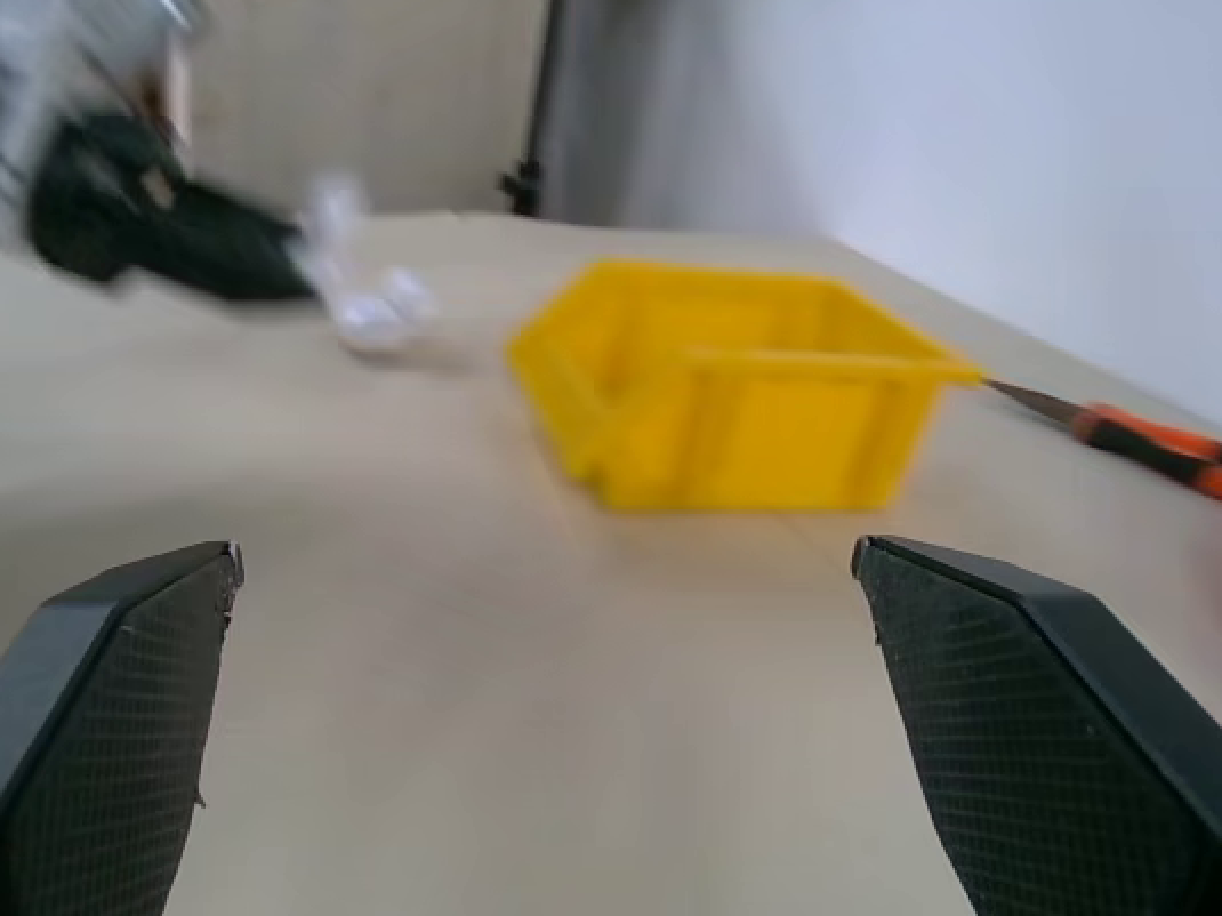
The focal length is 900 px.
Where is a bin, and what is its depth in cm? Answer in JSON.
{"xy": [750, 391], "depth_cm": 36.9}
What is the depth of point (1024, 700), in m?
0.072
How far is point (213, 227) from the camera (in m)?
0.317
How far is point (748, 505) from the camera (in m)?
0.414
